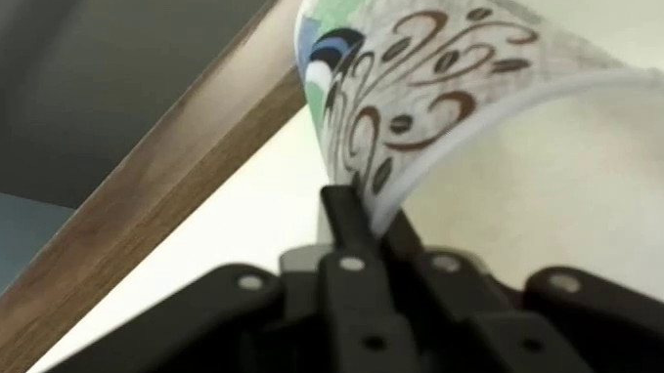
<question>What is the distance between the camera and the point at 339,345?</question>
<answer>3.9 inches.</answer>
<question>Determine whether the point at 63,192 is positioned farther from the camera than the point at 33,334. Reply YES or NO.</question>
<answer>YES.</answer>
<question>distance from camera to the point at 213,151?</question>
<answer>12.2 inches.</answer>
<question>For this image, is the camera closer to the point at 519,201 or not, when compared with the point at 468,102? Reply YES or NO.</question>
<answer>NO.</answer>
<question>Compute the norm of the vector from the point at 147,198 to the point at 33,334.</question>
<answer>4.5 inches.</answer>
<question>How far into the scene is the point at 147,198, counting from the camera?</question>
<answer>13.0 inches.</answer>
